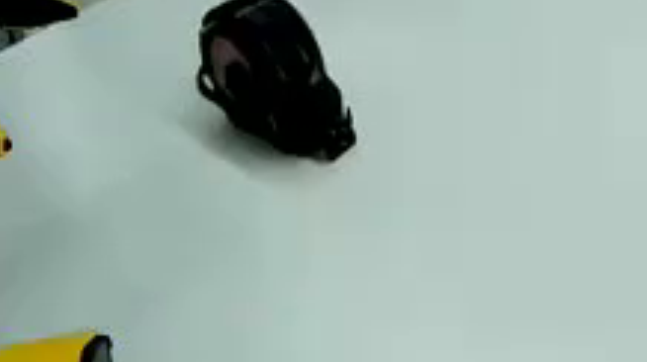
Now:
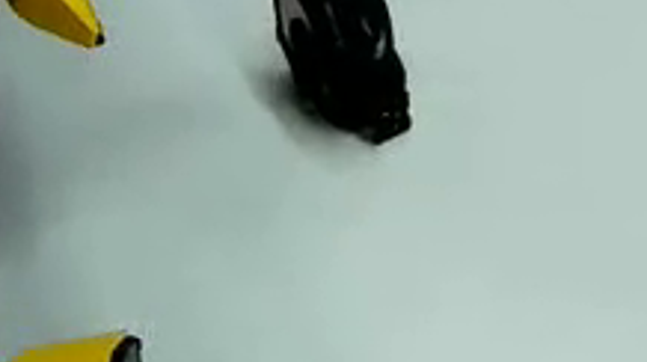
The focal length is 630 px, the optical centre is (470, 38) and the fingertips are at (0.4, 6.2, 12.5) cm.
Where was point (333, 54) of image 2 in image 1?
[276, 87]
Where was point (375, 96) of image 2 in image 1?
[320, 118]
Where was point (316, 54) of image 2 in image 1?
[256, 92]
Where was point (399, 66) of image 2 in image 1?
[333, 88]
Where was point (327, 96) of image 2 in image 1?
[275, 127]
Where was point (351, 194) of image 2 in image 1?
[313, 214]
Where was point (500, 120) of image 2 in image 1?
[432, 119]
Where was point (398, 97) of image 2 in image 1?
[340, 116]
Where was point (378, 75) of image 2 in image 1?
[317, 100]
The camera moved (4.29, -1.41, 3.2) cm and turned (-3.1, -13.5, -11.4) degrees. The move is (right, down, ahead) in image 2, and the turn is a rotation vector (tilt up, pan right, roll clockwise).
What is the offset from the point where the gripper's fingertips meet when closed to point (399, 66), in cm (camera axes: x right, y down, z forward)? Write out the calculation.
Match in image 1: (333, 88)
Lens distortion: small
Without the rotation = (333, 88) rotated by (3.1, 13.5, 11.4) degrees = (479, 40)
Parallax in x = 479 - 399 = 80 px
Pixels from centre = 479 - 470 = 9 px
Depth = (focal length * move right - pixels from centre * move ahead) / parallax = (630 * 4.29 - 9 * 3.2) / 80 = (2702.7 - 28.8) / 80 = 2673.9 / 80 = 33.4 cm
Right of the camera = (x - centre x) * depth / focal length = (399 - 470) * 33.4 / 630 = -3.8 cm
Down from the camera = (y - centre y) * depth / focal length = (66 - 38) * 33.4 / 630 = 1.5 cm
Offset = (right, down, depth) - fingertips = (-3.8, 1.5, 33.4) - (0.4, 6.2, 12.5) = (-4.2, -4.7, 20.9) cm
Would closing now pinch that exact spot? no
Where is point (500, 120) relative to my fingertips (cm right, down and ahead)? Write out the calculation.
Match in image 1: (432, 119)
Lens distortion: small
Without the rotation = (432, 119) rotated by (3.1, 13.5, 11.4) degrees = (568, 91)
Parallax in x = 568 - 500 = 68 px
Pixels from centre = 568 - 470 = 98 px
Depth = (focal length * move right - pixels from centre * move ahead) / parallax = (630 * 4.29 - 98 * 3.2) / 68 = (2702.7 - 313.6) / 68 = 2389.1 / 68 = 35.1 cm
Right of the camera = (x - centre x) * depth / focal length = (500 - 470) * 35.1 / 630 = 1.7 cm
Down from the camera = (y - centre y) * depth / focal length = (120 - 38) * 35.1 / 630 = 4.6 cm
Offset = (right, down, depth) - fingertips = (1.7, 4.6, 35.1) - (0.4, 6.2, 12.5) = (1.3, -1.6, 22.6) cm
Would closing now pinch that exact spot? no
